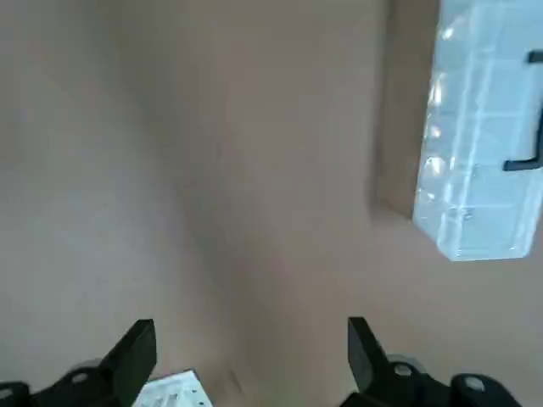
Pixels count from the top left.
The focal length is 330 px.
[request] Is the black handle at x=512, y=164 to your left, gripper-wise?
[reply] no
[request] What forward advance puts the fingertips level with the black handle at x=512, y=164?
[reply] 10.2 inches
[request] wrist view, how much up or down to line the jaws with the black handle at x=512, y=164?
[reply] 3.0 inches up
